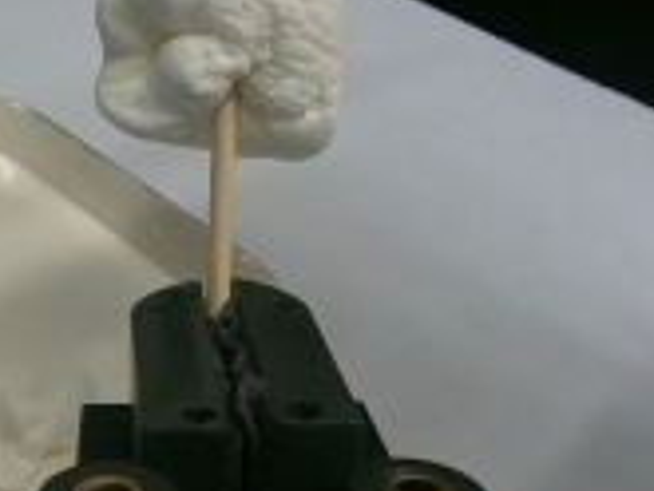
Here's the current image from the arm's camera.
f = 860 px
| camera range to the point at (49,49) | 37 centimeters. |
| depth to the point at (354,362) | 27 centimeters. |
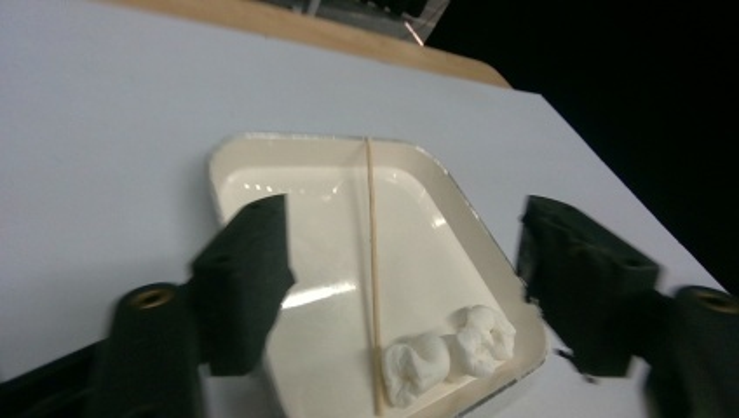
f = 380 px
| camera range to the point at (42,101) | 17 centimeters. |
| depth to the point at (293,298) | 16 centimeters. |
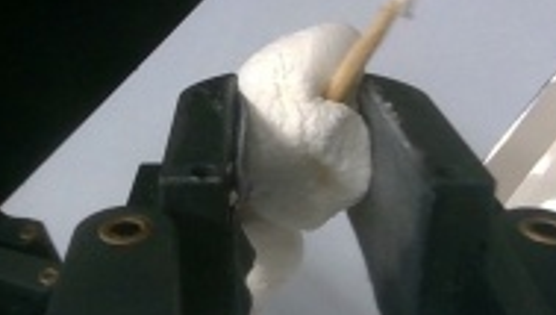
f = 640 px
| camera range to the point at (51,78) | 102 centimeters. |
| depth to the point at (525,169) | 26 centimeters. |
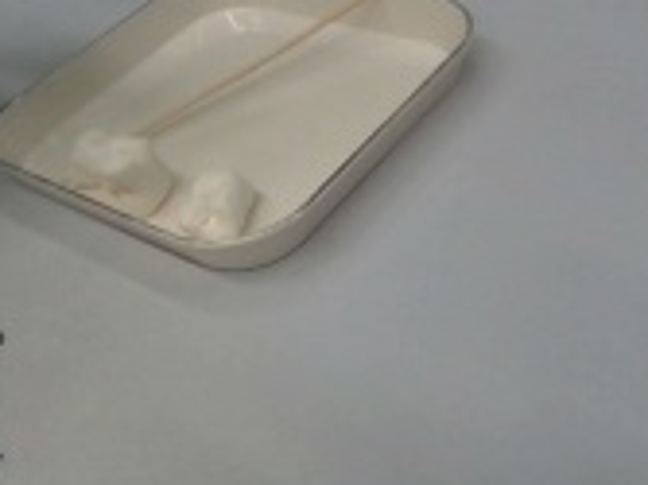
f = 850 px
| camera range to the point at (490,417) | 21 centimeters. |
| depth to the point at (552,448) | 20 centimeters. |
